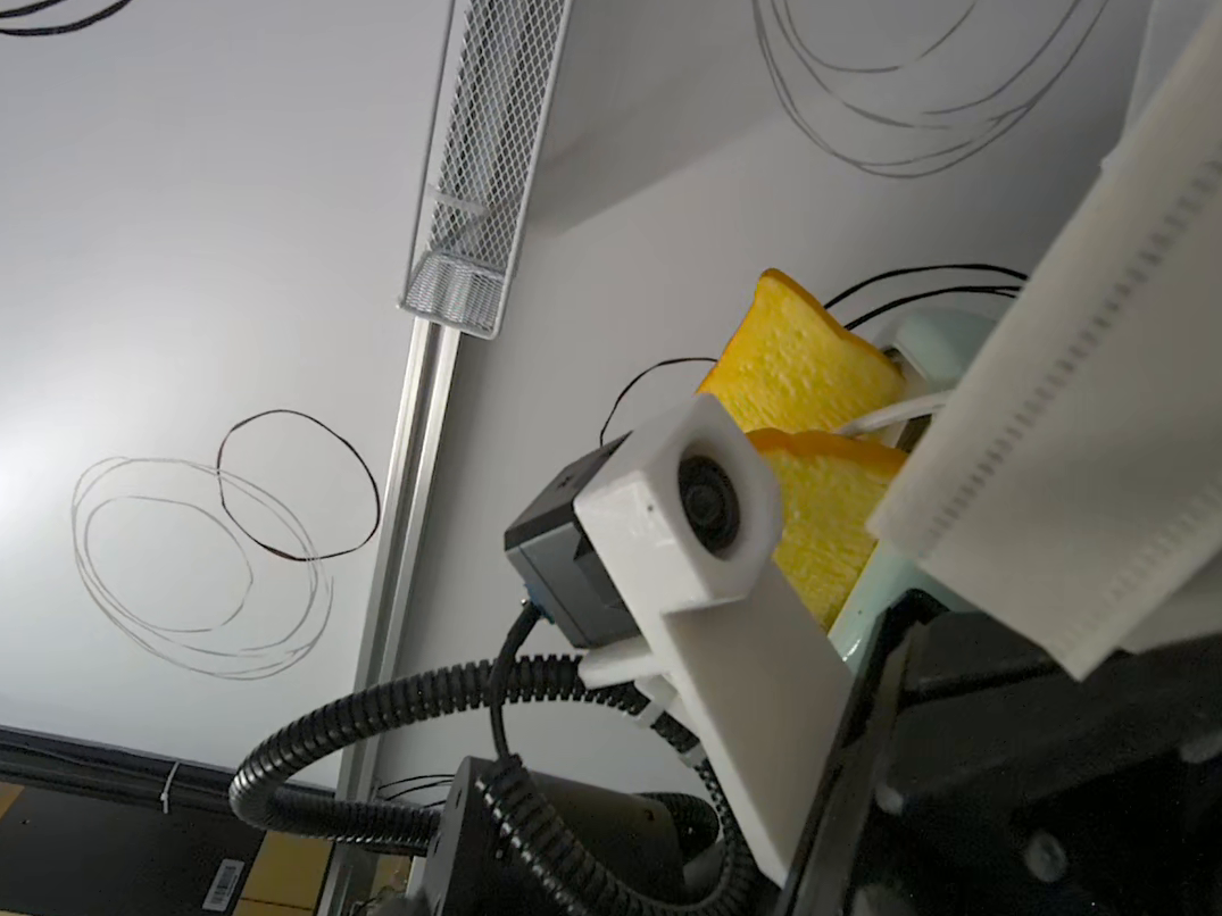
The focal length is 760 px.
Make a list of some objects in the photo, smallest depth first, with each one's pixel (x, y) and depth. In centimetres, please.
- yellow sponge: [831, 484], 32.0 cm
- yellow sponge: [789, 366], 36.5 cm

